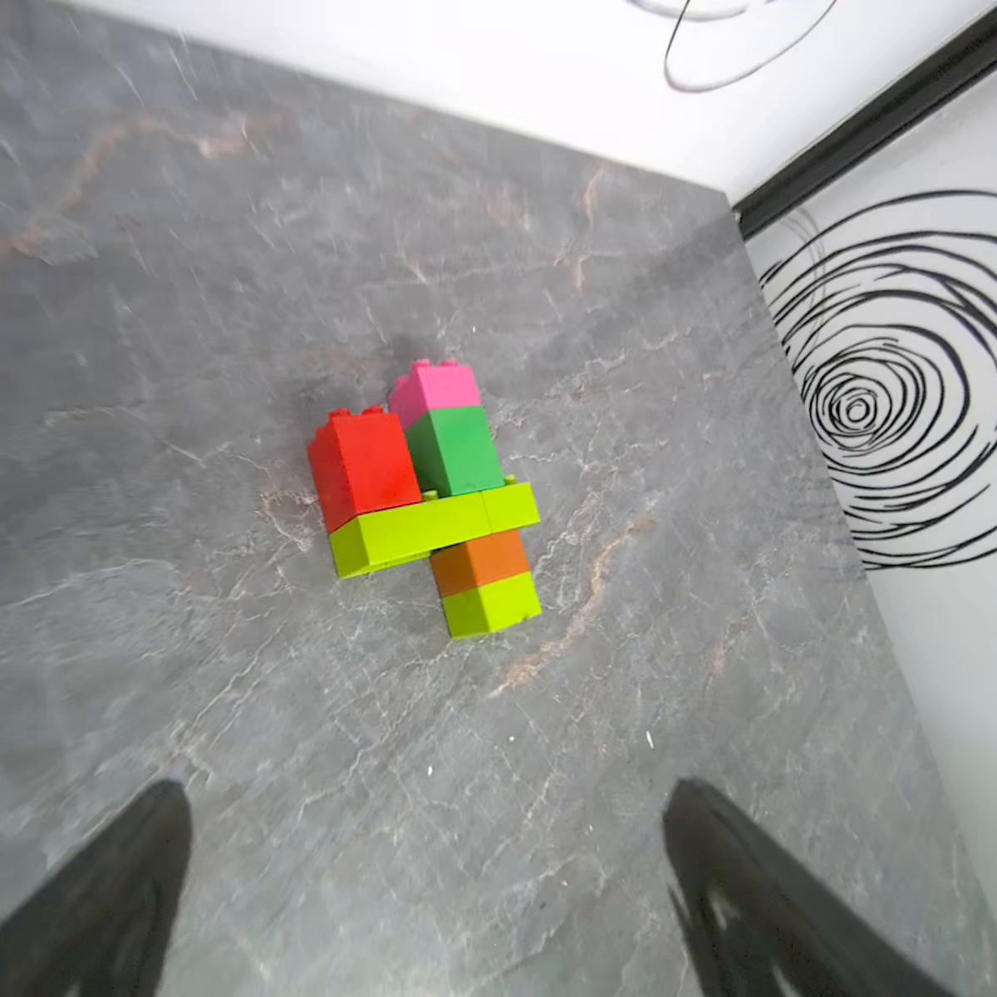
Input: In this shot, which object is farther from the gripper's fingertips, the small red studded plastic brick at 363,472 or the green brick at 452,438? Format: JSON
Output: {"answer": "green brick"}
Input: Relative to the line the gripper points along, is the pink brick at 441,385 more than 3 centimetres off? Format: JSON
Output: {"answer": false}
